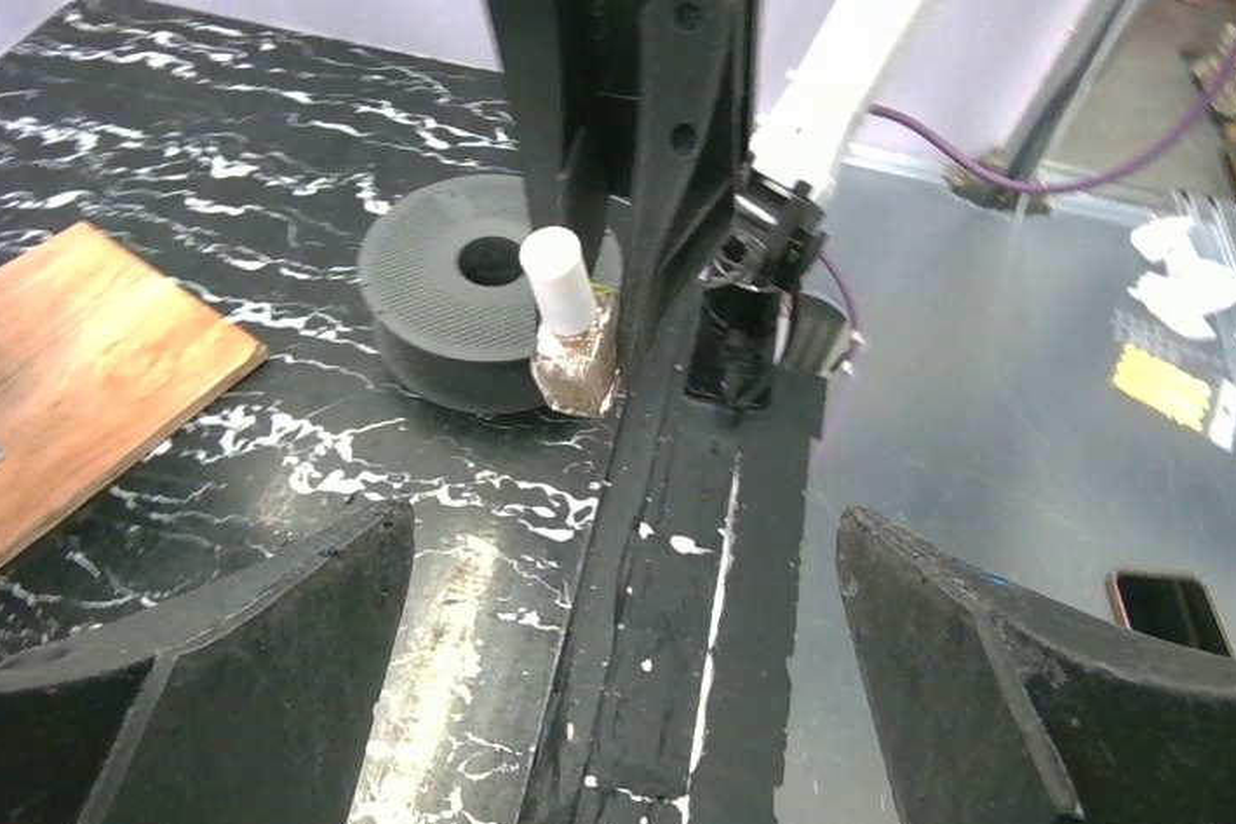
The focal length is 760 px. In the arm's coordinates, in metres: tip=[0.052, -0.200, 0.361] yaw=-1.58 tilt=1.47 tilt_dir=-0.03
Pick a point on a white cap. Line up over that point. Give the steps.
White cap: pixel (550, 256)
Spot straight below the gripper: (551, 792)
Error right in the picture ≈ -0.018 m
Error up in the picture ≈ 0.076 m
Picture right, in the arm's axes = (cos(yaw), sin(yaw)) = (cos(-1.58), sin(-1.58)) = (-0.009, -1.000)
Picture up, in the arm's axes = (-sin(yaw), cos(yaw)) = (1.000, -0.009)
Move = error right × picture right + error up × picture up = -0.018 × (-0.009, -1.000) + 0.076 × (1.000, -0.009) = (0.076, 0.017) m
New position = tip + move = (0.052, -0.200) + (0.076, 0.017) = (0.128, -0.183) m
Length of the move = √(0.076² + 0.017²) = 0.078 m
Lined up already (within 0.02 m)? 0.078 ≥ 0.02, so no
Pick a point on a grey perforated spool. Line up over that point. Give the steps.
Grey perforated spool: pixel (453, 314)
Spot straight below the gripper: (551, 792)
Error right in the picture ≈ -0.090 m
Error up in the picture ≈ 0.302 m
Picture right, in the arm's axes = (cos(yaw), sin(yaw)) = (cos(-1.58), sin(-1.58)) = (-0.009, -1.000)
Picture up, in the arm's axes = (-sin(yaw), cos(yaw)) = (1.000, -0.009)
Move = error right × picture right + error up × picture up = -0.090 × (-0.009, -1.000) + 0.302 × (1.000, -0.009) = (0.303, 0.087) m
New position = tip + move = (0.052, -0.200) + (0.303, 0.087) = (0.355, -0.113) m
Length of the move = √(0.303² + 0.087²) = 0.315 m
Lined up already (within 0.02 m)? 0.315 ≥ 0.02, so no
